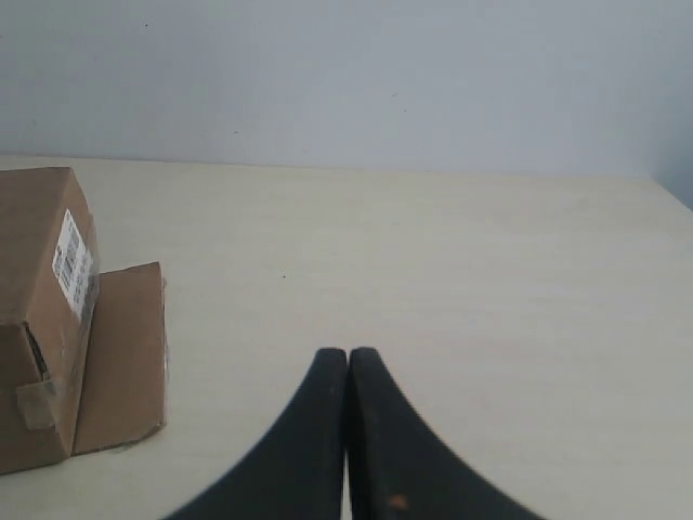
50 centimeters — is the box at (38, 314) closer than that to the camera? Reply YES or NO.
YES
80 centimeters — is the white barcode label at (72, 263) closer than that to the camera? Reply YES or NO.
YES
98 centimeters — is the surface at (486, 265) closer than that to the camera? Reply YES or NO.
YES
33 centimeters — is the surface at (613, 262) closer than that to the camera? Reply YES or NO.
NO
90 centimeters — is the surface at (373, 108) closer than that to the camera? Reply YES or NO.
YES
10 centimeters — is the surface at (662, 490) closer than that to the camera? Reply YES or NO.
NO
